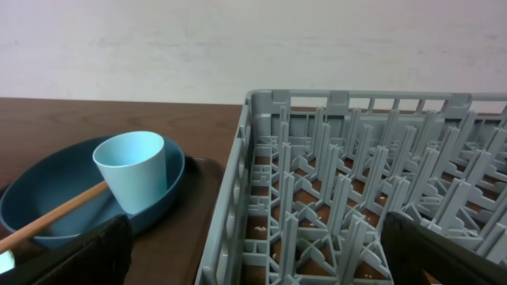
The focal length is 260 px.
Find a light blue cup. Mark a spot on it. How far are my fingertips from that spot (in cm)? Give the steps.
Where the fingertips would meet: at (250, 235), depth ≈ 9.5 cm
Light blue cup: at (129, 157), depth ≈ 31.0 cm
Ahead = object depth - fingertip depth = 31.0 - 9.5 = 21.5 cm
Right of the fingertips ≈ -14.7 cm
Down from the fingertips ≈ -1.6 cm
Total distance = √(ahead² + right² + down²) = √(21.5² + (-14.7)² + (-1.6)²) = 26.1 cm
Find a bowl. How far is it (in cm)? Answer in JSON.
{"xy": [64, 174], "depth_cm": 34.4}
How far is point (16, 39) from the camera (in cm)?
59.7
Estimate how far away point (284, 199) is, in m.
0.260
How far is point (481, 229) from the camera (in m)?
0.276
